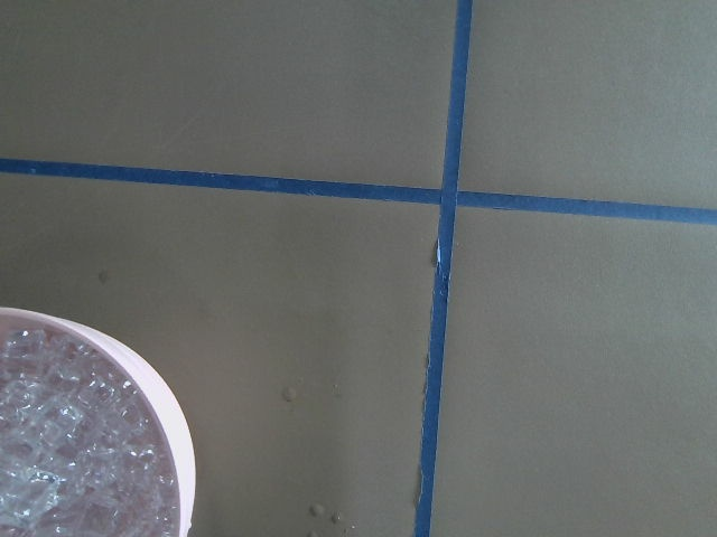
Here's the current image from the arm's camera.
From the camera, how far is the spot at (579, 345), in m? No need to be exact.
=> Approx. 0.35 meters
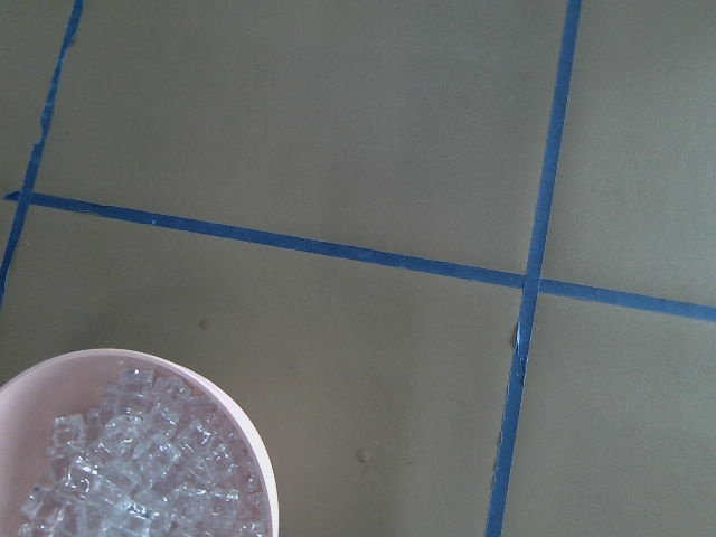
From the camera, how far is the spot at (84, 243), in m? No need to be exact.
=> Approx. 0.41 meters
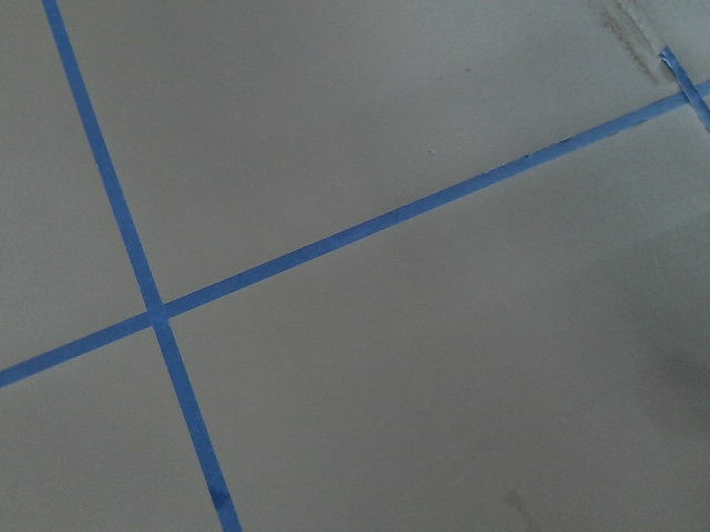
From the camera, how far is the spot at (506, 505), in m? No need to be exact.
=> Approx. 0.31 meters
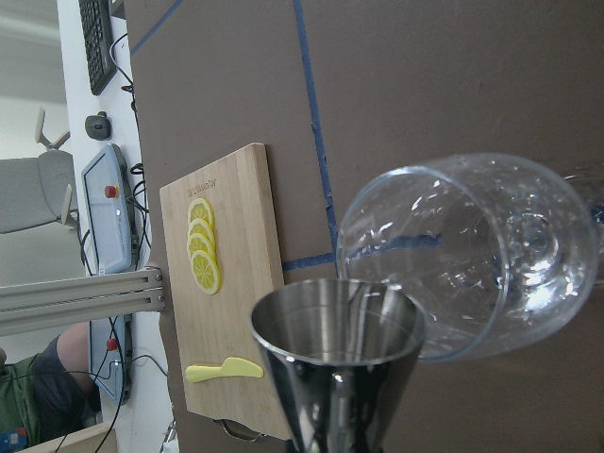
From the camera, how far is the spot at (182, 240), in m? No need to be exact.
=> Approx. 0.62 meters
